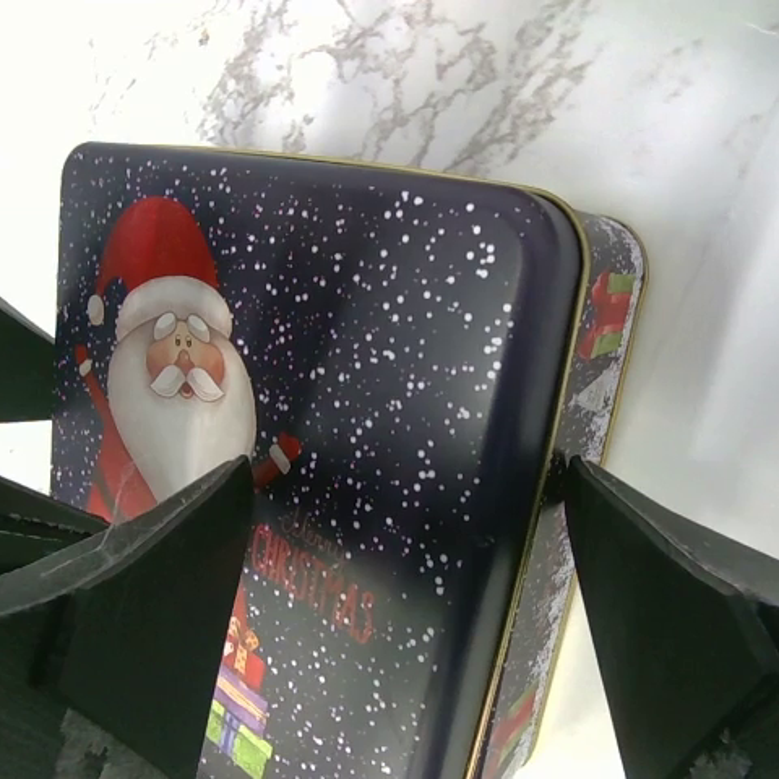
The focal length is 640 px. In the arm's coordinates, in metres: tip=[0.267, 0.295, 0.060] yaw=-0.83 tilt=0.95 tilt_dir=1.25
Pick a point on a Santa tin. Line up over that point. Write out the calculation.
Santa tin: at (374, 331)
Where the gripper would land: (404, 479)
Error right in the image ≈ 0.003 m
Error up in the image ≈ 0.035 m
Image right, in the arm's axes = (cos(yaw), sin(yaw)) = (cos(-0.83), sin(-0.83)) = (0.675, -0.738)
Image up, in the arm's axes = (-sin(yaw), cos(yaw)) = (0.738, 0.675)
Move = error right * image right + error up * image up = 0.003 * (0.675, -0.738) + 0.035 * (0.738, 0.675) = (0.028, 0.021) m
New position = tip + move = (0.267, 0.295) + (0.028, 0.021) = (0.295, 0.316) m
Length of the move = sqrt(0.028^2 + 0.021^2) = 0.035 m
Lined up before moving (within 0.02 m)? 0.035 >= 0.02, so no
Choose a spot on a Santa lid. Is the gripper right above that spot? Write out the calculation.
Santa lid: at (158, 250)
Where the gripper would land: (404, 479)
Error right in the image ≈ -0.069 m
Error up in the image ≈ 0.058 m
Image right, in the arm's axes = (cos(yaw), sin(yaw)) = (cos(-0.83), sin(-0.83)) = (0.675, -0.738)
Image up, in the arm's axes = (-sin(yaw), cos(yaw)) = (0.738, 0.675)
Move = error right * image right + error up * image up = -0.069 * (0.675, -0.738) + 0.058 * (0.738, 0.675) = (-0.004, 0.090) m
New position = tip + move = (0.267, 0.295) + (-0.004, 0.090) = (0.263, 0.385) m
Length of the move = sqrt((-0.004)^2 + 0.090^2) = 0.090 m
Lined up (within 0.02 m)? 0.090 >= 0.02, so no
